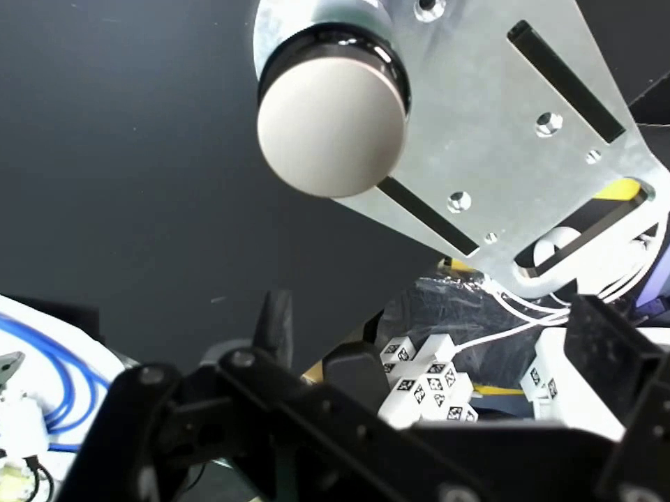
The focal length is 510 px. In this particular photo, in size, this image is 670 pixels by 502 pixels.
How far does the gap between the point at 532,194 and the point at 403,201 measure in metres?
0.082

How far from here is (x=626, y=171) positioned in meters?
0.319

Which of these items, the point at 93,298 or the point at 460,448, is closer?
the point at 460,448

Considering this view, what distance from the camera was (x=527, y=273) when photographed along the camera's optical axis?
1.241 ft

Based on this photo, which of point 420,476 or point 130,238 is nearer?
point 420,476

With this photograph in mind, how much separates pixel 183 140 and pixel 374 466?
11.70 inches

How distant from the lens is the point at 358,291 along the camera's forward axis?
40.6 centimetres

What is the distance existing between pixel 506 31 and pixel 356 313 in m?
0.237

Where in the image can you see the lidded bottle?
(333, 107)

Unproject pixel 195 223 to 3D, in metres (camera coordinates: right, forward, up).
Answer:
(-0.102, 0.373, 0.020)

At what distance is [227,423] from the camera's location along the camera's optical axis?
0.114 meters

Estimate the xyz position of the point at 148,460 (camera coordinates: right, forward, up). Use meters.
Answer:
(-0.031, 0.085, -0.035)

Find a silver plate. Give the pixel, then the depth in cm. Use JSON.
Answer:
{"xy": [487, 104], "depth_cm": 29.4}

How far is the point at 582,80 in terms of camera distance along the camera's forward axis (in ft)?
0.934

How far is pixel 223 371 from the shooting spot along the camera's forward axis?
11.1 centimetres

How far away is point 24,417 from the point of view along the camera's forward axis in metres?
0.515

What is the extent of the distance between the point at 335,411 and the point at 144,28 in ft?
0.914

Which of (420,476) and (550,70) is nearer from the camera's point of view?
(420,476)

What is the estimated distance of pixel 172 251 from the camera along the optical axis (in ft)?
1.276
